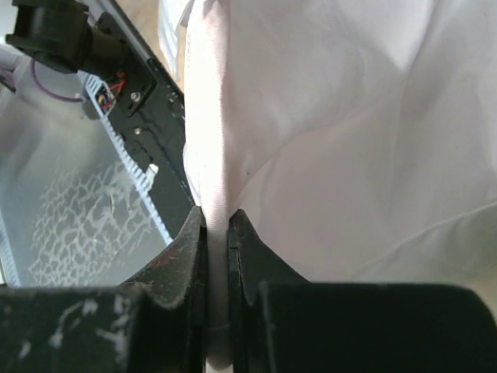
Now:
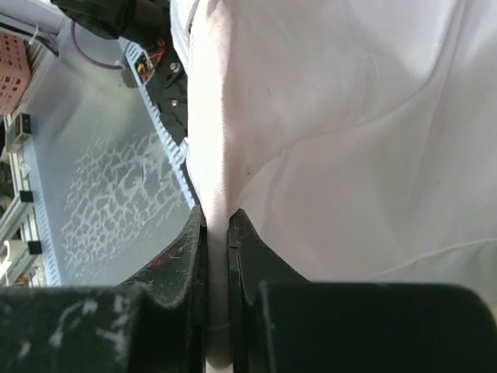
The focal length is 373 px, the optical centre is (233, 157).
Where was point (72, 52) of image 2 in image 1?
[30, 88]
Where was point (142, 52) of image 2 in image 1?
[102, 84]
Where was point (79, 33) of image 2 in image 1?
[38, 69]
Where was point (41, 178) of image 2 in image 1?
[3, 218]
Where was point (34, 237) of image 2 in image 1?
[0, 280]
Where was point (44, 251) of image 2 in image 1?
hidden
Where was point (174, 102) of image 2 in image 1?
[137, 131]
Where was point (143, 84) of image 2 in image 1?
[105, 115]
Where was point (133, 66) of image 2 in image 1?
[93, 98]
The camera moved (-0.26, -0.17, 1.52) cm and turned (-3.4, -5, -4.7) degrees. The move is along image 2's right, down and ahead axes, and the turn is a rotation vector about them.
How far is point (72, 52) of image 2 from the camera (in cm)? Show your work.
Match in image 1: (30, 88)
Lens distortion: small
With the camera's turn undone = (30, 88) rotated by (3.4, 5, 4.7) degrees = (75, 53)
Disparity in x = 75 - 72 = 3 px, too small to triangulate
Depth by eye ~ 74.8 cm
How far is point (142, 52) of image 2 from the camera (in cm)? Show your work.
Match in image 1: (102, 84)
Lens distortion: small
With the camera's turn undone = (102, 84) rotated by (3.4, 5, 4.7) degrees = (143, 54)
Disparity in y = 54 - 52 = 2 px, too small to triangulate
Depth by eye ~ 57.6 cm
